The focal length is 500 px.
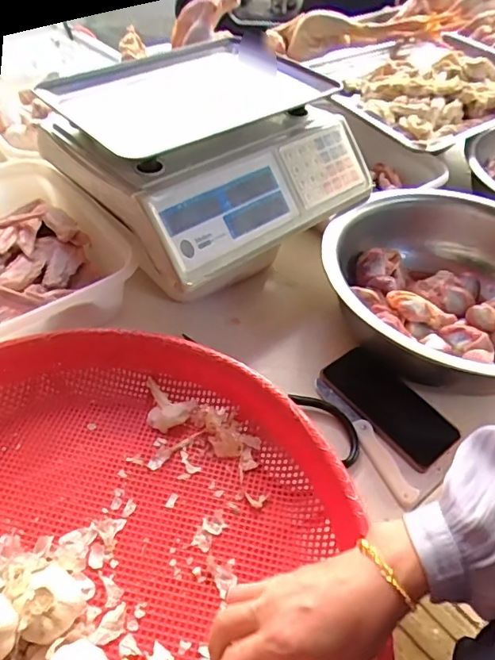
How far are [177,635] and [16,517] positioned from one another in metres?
0.184

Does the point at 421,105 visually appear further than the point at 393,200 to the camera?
Yes

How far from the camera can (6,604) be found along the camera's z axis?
0.386 meters

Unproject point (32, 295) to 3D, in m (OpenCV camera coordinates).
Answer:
(-0.244, -0.039, 0.568)

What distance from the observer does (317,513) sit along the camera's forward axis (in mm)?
474

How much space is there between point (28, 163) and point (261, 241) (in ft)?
1.235

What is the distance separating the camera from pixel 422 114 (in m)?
0.844

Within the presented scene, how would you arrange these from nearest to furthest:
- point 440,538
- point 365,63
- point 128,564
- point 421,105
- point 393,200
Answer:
point 440,538 → point 128,564 → point 393,200 → point 421,105 → point 365,63

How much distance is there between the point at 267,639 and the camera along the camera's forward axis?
0.330m

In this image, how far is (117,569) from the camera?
17.45 inches

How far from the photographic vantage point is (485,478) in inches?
13.81

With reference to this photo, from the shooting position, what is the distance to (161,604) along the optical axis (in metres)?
0.428

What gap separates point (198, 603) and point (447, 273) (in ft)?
1.757

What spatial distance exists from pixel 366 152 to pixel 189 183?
427 millimetres

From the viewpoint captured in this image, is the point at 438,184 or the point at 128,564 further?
the point at 438,184

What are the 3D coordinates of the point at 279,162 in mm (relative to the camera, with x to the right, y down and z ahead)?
(40, -208, 620)

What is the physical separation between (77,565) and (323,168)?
20.84 inches

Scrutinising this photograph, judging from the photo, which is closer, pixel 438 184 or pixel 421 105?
pixel 438 184

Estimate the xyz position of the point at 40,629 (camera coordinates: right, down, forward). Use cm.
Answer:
(-15.9, 23.1, 38.5)

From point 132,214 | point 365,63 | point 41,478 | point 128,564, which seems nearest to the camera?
point 128,564

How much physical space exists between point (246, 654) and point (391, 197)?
592 mm

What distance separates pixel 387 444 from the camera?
0.557 metres

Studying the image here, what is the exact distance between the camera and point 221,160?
1.908ft
